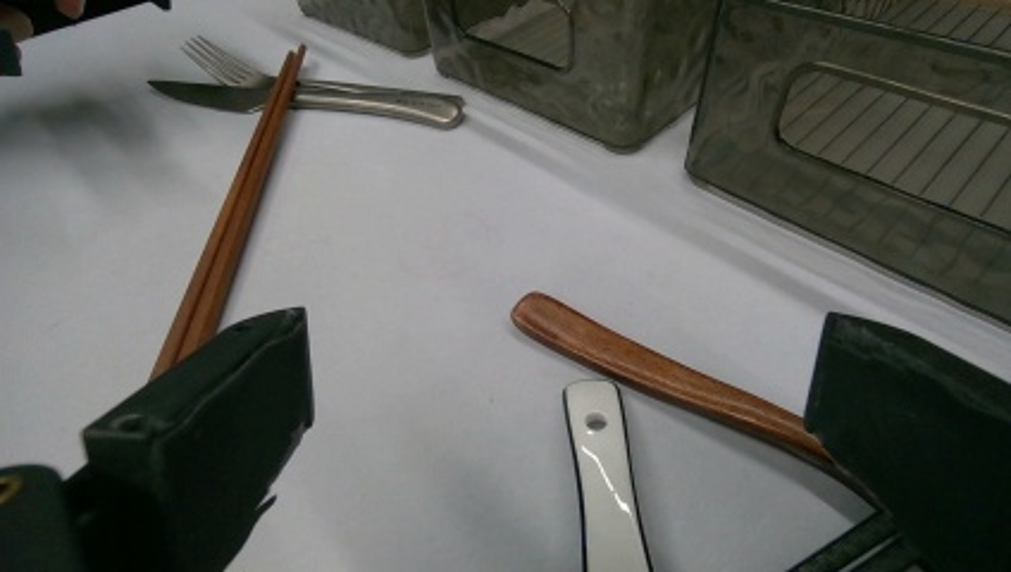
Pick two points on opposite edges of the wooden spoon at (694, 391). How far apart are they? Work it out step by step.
Actual size: about 1.2 cm
Endpoints: (686, 409), (702, 375)
Apparent size = sqrt((702 - 686)^2 + (409 - 375)^2) = 38 px
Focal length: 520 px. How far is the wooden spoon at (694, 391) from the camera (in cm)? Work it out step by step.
Distance from the camera = focal length * actual size / apparent size = 520 * 1.2 / 38 = 16.4 cm
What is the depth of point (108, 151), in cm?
30.1
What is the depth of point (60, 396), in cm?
18.6
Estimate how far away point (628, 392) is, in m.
0.164
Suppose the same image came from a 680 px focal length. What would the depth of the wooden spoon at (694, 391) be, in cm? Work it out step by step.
Distance from the camera = focal length * actual size / apparent size = 680 * 1.2 / 38 = 21.5 cm
